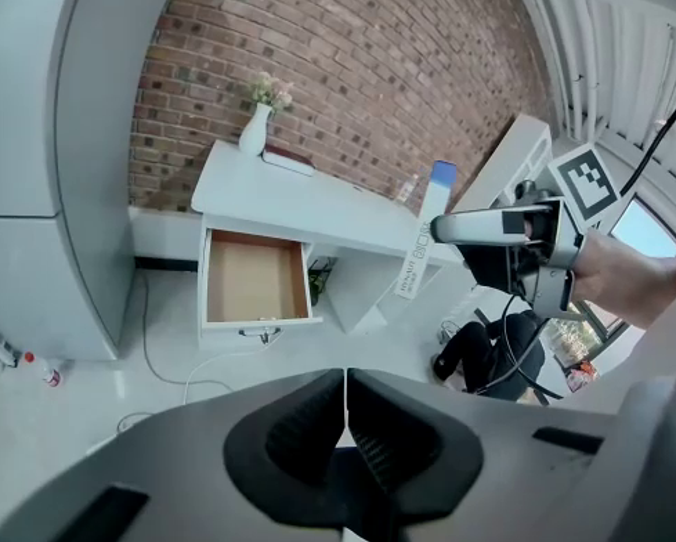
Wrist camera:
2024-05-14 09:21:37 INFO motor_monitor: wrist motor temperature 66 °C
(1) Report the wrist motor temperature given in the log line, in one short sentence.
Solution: The wrist motor temperature is 66 °C.
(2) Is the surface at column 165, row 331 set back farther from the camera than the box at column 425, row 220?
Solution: yes
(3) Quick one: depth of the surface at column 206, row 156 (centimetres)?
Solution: 83.3 centimetres
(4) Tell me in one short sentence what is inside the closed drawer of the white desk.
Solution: The drawer is actually open, and it looks empty.
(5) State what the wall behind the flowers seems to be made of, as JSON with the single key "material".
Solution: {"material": "brick"}
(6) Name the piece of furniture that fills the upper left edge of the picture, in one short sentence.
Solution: It looks like a tall, pale cabinet.
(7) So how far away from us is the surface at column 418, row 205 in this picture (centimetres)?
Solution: 166.8 centimetres
